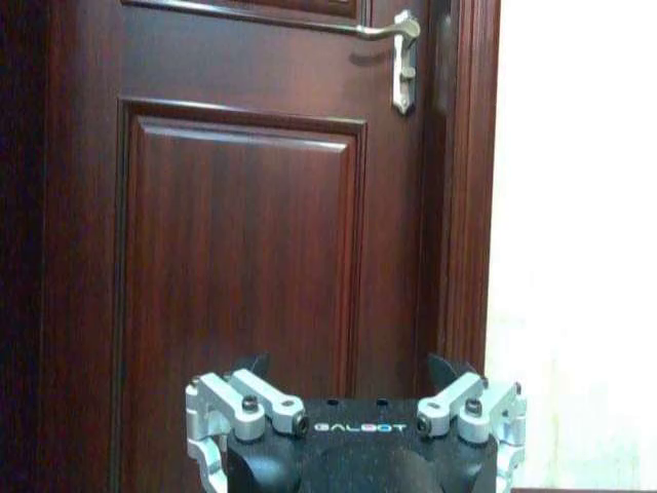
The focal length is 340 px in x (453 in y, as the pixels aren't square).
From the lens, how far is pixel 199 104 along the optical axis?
60.7 centimetres

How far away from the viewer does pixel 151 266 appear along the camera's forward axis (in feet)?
1.985

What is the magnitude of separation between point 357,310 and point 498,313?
248 mm

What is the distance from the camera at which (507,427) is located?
0.502ft

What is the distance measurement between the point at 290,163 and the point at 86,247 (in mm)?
379

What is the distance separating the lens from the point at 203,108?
60.8 centimetres

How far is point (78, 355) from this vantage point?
1.946 ft

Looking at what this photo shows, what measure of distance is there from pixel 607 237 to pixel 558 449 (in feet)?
0.958

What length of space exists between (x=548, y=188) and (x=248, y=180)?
53.2cm

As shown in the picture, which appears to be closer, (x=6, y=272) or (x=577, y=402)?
(x=6, y=272)

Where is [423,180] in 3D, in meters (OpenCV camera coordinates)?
(0.170, -0.101, 0.642)

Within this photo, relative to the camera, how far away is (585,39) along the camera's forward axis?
0.584 meters

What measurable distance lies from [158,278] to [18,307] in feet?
0.673

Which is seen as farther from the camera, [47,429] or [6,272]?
[47,429]

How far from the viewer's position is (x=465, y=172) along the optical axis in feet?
1.789

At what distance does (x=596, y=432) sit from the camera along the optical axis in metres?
0.589

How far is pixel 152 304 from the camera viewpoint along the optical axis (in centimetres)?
60.7

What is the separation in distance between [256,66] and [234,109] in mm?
72

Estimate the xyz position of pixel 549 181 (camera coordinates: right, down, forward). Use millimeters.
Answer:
(373, -90, 578)

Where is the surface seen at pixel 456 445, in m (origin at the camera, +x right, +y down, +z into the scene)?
(0.044, 0.052, 0.120)
